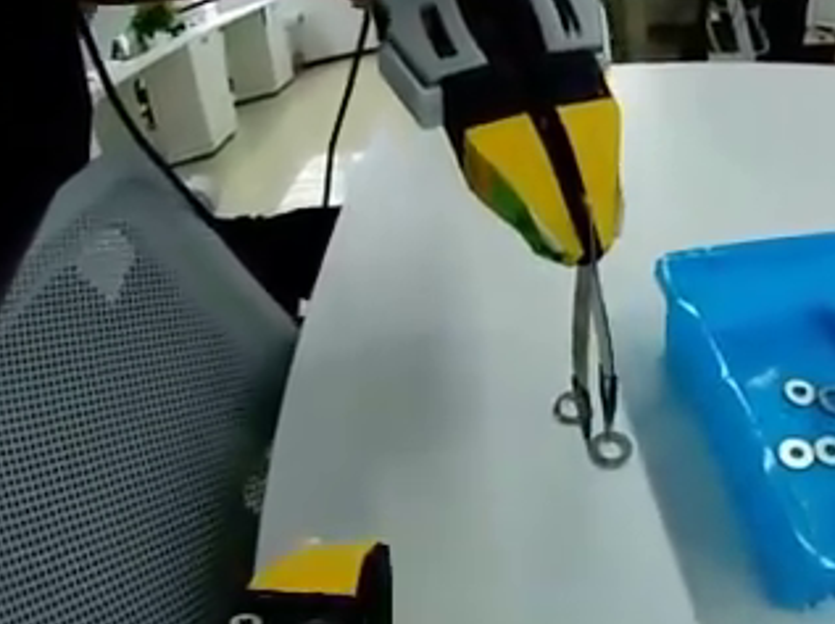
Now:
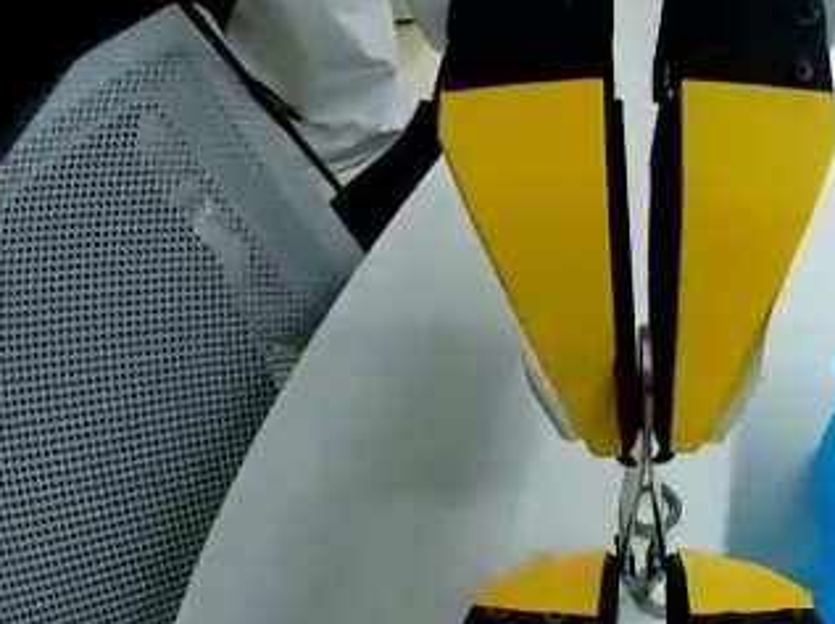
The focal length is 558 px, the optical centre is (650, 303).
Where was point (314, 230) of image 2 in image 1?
[257, 303]
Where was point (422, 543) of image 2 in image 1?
[426, 474]
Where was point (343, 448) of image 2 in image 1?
[341, 439]
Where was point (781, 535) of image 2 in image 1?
[660, 394]
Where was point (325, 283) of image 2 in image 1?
[273, 344]
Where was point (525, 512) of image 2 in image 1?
[489, 430]
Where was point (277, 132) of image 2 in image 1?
[215, 230]
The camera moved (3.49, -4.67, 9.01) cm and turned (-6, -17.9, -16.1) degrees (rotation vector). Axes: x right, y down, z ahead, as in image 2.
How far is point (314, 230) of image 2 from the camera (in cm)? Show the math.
Match in image 1: (257, 303)
Lens distortion: too large to triangulate
Estimated depth ≈ 23.0 cm
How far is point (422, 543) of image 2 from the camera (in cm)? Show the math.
Match in image 1: (426, 474)
Lens distortion: too large to triangulate
Estimated depth ≈ 15.5 cm
